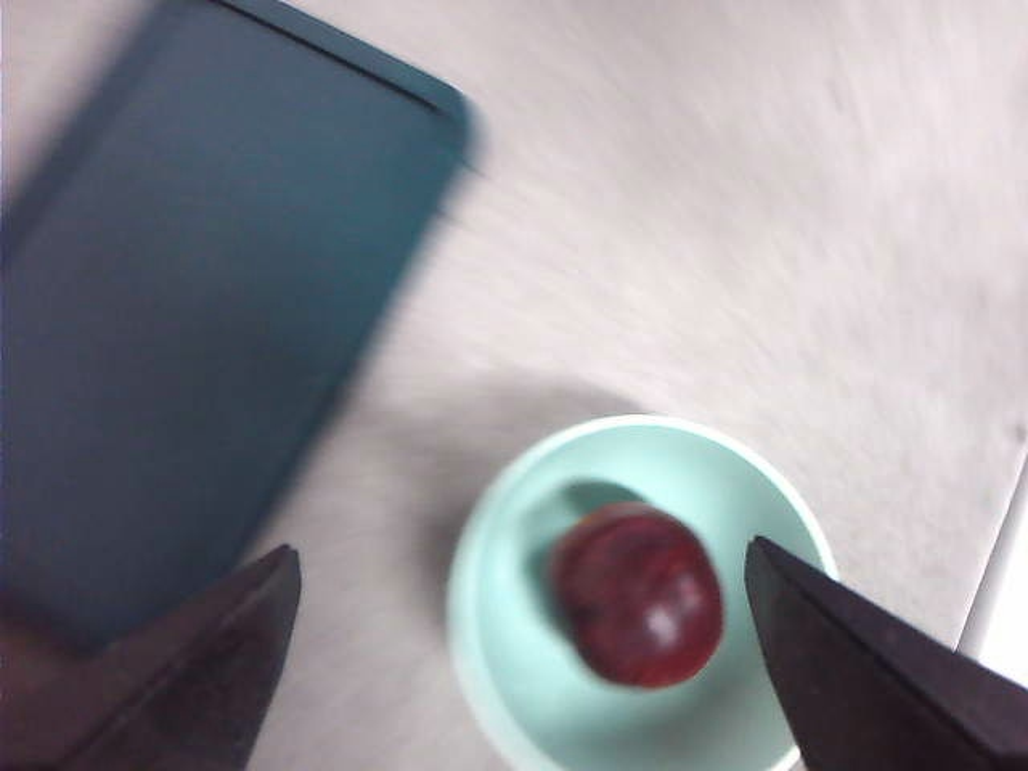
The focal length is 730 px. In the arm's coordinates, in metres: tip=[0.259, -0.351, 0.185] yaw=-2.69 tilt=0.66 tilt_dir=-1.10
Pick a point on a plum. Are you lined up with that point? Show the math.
Plum: at (633, 582)
Going straight down, the gripper lands at: (538, 588)
Error right in the picture ≈ 0.030 m
Error up in the picture ≈ 0.001 m
Picture right, in the arm's axes = (cos(yaw), sin(yaw)) = (cos(-2.69), sin(-2.69)) = (-0.900, -0.436)
Picture up, in the arm's axes = (-sin(yaw), cos(yaw)) = (0.436, -0.900)
Move = error right × picture right + error up × picture up = 0.030 × (-0.900, -0.436) + 0.001 × (0.436, -0.900) = (-0.027, -0.014) m
Target = tip + move = (0.259, -0.351) + (-0.027, -0.014) = (0.232, -0.365) m
Length of the move = √((-0.027)² + (-0.014)²) = 0.030 m
Lined up (within 0.02 m)? 0.030 ≥ 0.02, so no
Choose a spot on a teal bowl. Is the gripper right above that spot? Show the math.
Teal bowl: at (548, 713)
Going straight down, the gripper lands at: (538, 588)
Error right in the picture ≈ 0.003 m
Error up in the picture ≈ -0.042 m
Picture right, in the arm's axes = (cos(yaw), sin(yaw)) = (cos(-2.69), sin(-2.69)) = (-0.900, -0.436)
Picture up, in the arm's axes = (-sin(yaw), cos(yaw)) = (0.436, -0.900)
Move = error right × picture right + error up × picture up = 0.003 × (-0.900, -0.436) + (-0.042) × (0.436, -0.900) = (-0.021, 0.036) m
Target = tip + move = (0.259, -0.351) + (-0.021, 0.036) = (0.238, -0.315) m
Length of the move = √((-0.021)² + 0.036²) = 0.042 m
Lined up (within 0.02 m)? 0.042 ≥ 0.02, so no
